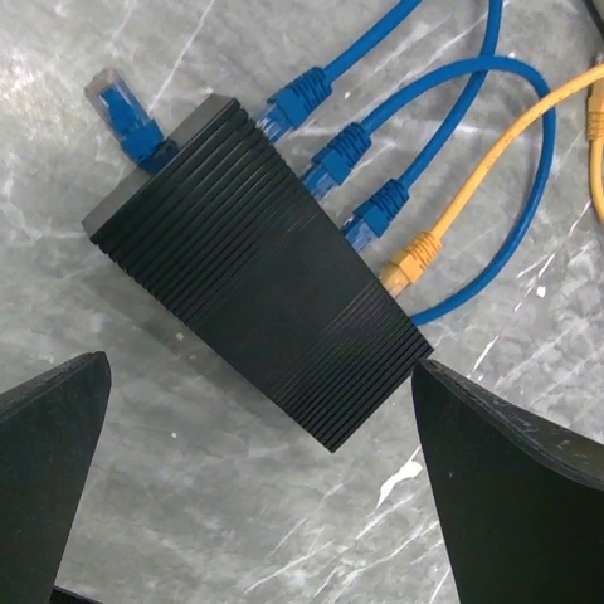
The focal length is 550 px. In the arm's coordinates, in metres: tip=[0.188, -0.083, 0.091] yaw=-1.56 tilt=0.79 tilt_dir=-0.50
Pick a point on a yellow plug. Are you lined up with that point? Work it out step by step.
Yellow plug: pixel (409, 263)
Where the gripper would land if it went straight down: (197, 323)
Gap right in the image ≈ 0.094 m
Gap up in the image ≈ 0.017 m
Image right, in the arm's axes = (cos(yaw), sin(yaw)) = (cos(-1.56), sin(-1.56)) = (0.011, -1.000)
Image up, in the arm's axes = (-sin(yaw), cos(yaw)) = (1.000, 0.011)
Move = gap right × image right + gap up × image up = 0.094 × (0.011, -1.000) + 0.017 × (1.000, 0.011) = (0.018, -0.094) m
New position = tip + move = (0.188, -0.083) + (0.018, -0.094) = (0.206, -0.177) m
Distance to move = √(0.018² + (-0.094)²) = 0.096 m
Lined up (within 0.02 m)? 0.096 ≥ 0.02, so no
